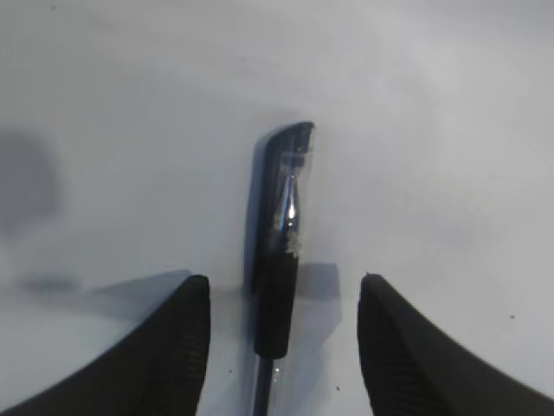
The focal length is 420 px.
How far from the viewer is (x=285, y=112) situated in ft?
0.40

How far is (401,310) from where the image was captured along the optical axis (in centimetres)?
9.6

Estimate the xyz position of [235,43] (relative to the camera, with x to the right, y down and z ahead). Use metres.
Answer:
(-0.011, -0.041, 0.117)

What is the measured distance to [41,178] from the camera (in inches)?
4.45

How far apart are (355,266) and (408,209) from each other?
0.02m

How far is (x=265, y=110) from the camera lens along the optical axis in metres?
0.12

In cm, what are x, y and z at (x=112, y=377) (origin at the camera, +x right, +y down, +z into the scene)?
(-2.8, 3.0, 7.1)

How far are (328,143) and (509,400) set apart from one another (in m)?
0.08

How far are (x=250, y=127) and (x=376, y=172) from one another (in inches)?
1.60

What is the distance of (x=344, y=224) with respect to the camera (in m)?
0.13

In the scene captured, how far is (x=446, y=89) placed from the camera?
0.13 m

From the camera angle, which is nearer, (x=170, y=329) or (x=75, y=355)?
(x=170, y=329)

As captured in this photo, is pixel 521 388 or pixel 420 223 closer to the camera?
pixel 521 388

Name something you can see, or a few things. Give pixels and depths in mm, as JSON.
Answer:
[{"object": "black pen", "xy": [281, 251], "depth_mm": 119}]

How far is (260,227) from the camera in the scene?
0.12 metres

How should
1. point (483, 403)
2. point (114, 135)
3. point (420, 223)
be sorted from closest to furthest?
point (483, 403) → point (114, 135) → point (420, 223)

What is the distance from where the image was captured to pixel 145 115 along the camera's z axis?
115 millimetres

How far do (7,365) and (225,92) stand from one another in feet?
0.32
